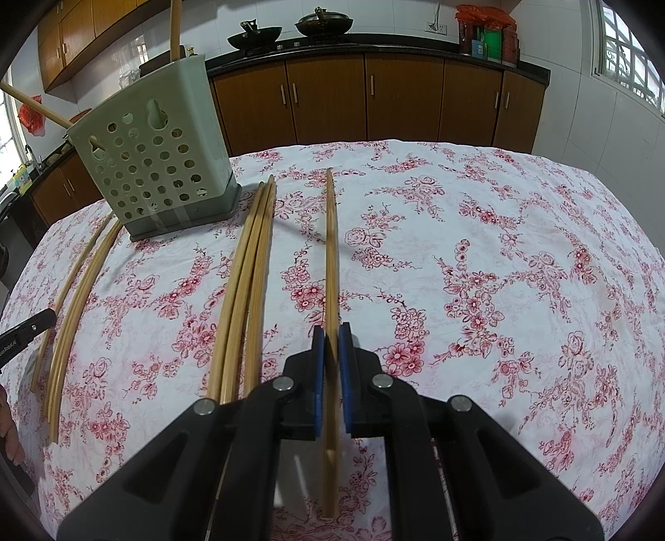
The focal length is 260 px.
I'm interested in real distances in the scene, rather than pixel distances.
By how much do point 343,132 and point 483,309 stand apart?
1.298 metres

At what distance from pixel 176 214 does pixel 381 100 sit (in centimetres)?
124.1

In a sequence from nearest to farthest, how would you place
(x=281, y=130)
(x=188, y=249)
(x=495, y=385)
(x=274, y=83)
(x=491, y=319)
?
1. (x=495, y=385)
2. (x=491, y=319)
3. (x=188, y=249)
4. (x=274, y=83)
5. (x=281, y=130)

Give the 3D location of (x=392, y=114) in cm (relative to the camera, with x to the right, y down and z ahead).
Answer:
(31.7, -80.8, 111.2)

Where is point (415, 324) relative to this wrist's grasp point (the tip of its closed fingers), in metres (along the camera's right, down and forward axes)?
(0.045, -0.008, 0.002)

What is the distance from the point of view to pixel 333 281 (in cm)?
15.0

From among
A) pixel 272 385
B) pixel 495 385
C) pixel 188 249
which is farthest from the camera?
pixel 188 249

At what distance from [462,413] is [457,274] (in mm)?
106

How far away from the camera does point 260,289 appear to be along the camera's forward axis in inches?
5.99

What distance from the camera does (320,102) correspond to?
1.061 m

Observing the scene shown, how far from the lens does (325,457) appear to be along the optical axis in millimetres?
91

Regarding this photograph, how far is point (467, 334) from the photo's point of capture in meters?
0.123

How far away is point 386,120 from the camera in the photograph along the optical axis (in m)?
1.136

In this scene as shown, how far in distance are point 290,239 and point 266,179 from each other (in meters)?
0.101

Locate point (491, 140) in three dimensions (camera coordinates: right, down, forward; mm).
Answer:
(964, -787, 1164)

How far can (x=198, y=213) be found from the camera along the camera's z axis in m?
0.200

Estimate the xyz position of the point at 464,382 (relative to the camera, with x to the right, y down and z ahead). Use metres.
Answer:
(0.066, 0.055, 0.106)

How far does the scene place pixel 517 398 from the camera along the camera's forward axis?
0.094 metres

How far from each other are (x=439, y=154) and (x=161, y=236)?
0.321 meters

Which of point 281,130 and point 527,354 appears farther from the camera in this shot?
point 281,130

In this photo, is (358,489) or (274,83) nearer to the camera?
(358,489)

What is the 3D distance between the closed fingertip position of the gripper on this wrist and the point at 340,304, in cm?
2.4

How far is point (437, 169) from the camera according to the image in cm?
24.3

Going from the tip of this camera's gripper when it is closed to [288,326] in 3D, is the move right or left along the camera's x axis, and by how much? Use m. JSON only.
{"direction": "left", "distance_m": 0.024}

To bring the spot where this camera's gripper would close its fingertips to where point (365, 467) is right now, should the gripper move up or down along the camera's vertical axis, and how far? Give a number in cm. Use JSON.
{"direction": "down", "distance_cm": 4.9}

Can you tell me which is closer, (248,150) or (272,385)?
(272,385)

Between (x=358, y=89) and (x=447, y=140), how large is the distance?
0.572 m
